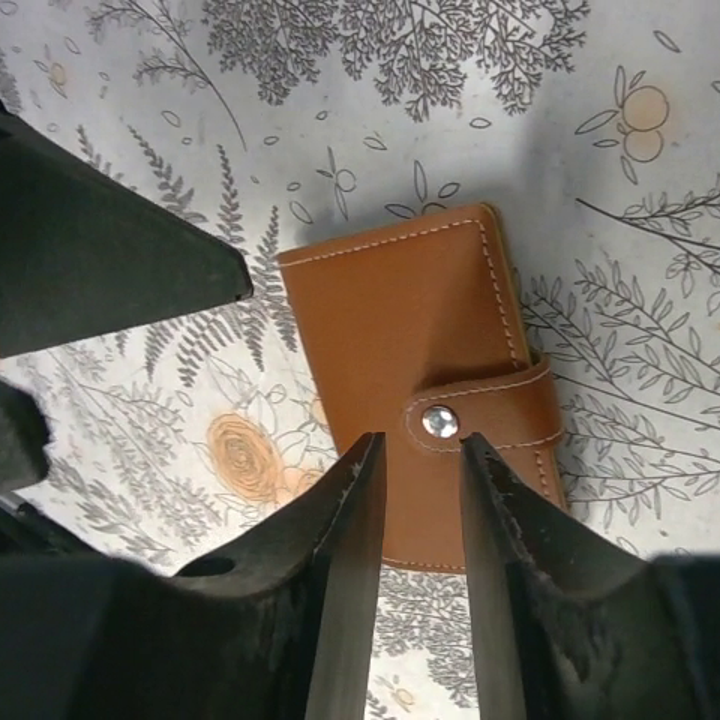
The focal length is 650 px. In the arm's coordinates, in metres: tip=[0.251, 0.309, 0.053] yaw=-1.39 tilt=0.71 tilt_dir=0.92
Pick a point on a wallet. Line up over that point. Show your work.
Wallet: pixel (429, 375)
Going straight down, the gripper lands at: (471, 406)
Error right in the image ~ -0.013 m
Error up in the image ~ 0.004 m
Image right, in the arm's axes = (cos(yaw), sin(yaw)) = (cos(-1.39), sin(-1.39)) = (0.180, -0.984)
Image up, in the arm's axes = (-sin(yaw), cos(yaw)) = (0.984, 0.180)
Move = error right * image right + error up * image up = -0.013 * (0.180, -0.984) + 0.004 * (0.984, 0.180) = (0.002, 0.014) m
Target = tip + move = (0.251, 0.309) + (0.002, 0.014) = (0.253, 0.323) m
Length of the move = sqrt(0.002**2 + 0.014**2) = 0.014 m
Lined up to begin with (within 0.02 m)? 0.014 < 0.02, so yes
